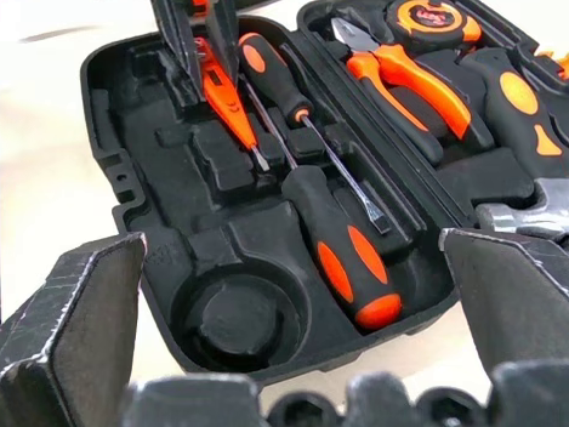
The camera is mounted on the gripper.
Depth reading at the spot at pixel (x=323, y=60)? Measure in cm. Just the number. 31.2
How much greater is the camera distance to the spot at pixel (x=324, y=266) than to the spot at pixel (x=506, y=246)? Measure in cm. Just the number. 14.1
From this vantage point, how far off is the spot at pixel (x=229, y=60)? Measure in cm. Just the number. 28.6
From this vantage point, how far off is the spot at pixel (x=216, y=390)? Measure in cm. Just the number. 4.9
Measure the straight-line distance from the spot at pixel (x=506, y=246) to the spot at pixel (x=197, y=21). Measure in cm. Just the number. 26.0
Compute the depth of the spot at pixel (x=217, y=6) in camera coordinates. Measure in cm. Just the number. 28.1
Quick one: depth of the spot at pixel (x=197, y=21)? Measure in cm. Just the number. 29.1
